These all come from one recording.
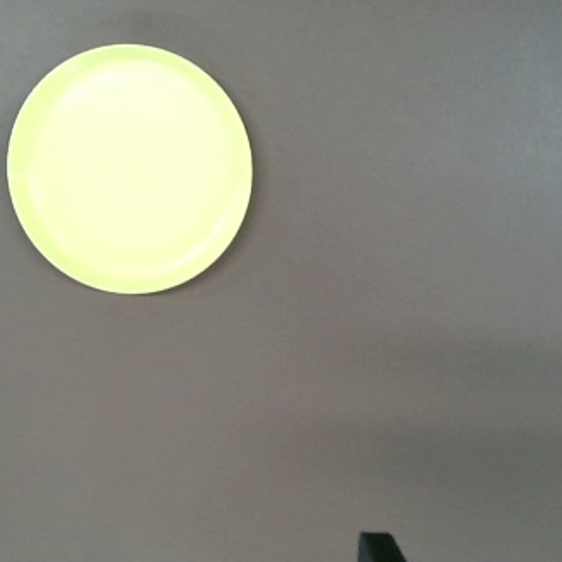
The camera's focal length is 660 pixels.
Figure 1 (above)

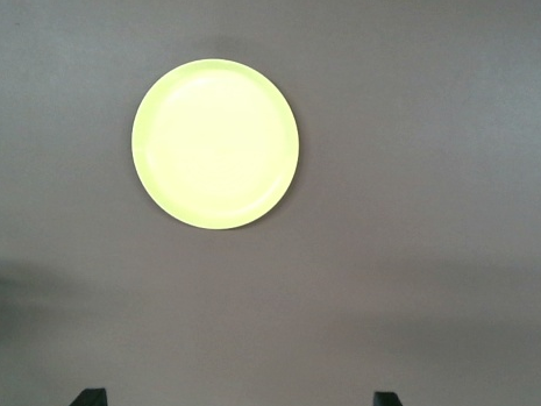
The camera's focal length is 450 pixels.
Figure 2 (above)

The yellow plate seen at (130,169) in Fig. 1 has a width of 7 inches.
